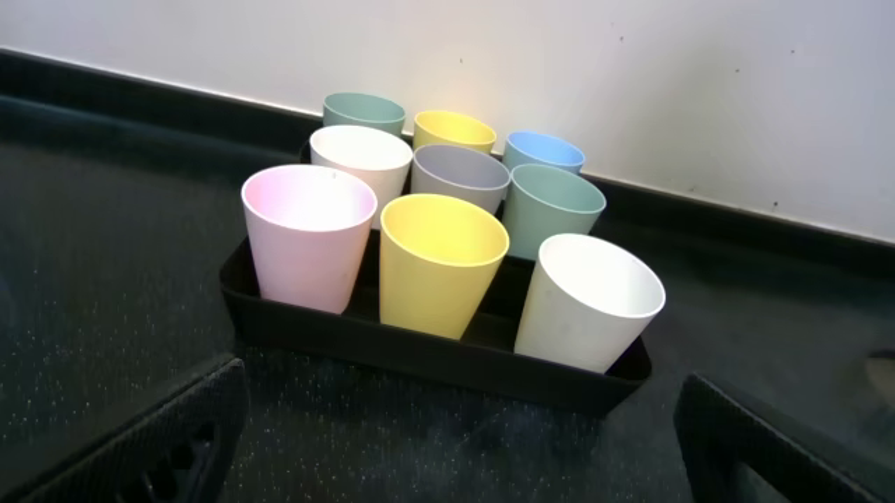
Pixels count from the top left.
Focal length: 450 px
Check this for me: is the white cup near (579, 337) wider than 5 inches? nope
Considering the location of the pink cup near (309, 203), what displacement along the camera's left/right, up/down and forward/back would the white cup near (579, 337) need to reach it? In inches, please. left by 6.3 inches, then up by 3.1 inches, then forward by 1.8 inches
Does the yellow cup near (445, 238) have a width below 5 inches? yep
If the white cup near (579, 337) is your reference, is the yellow cup near (445, 238) up or down in this image? up
Horizontally in the photo, is the path from the pink cup near (309, 203) to the yellow cup near (445, 238) to the right or to the left? right
To place the pink cup near (309, 203) at the black tray near (477, 363), which direction across the image would it travel, left or right? right
To head to the yellow cup near (445, 238), should the black tray near (477, 363) move down or up in the image? up
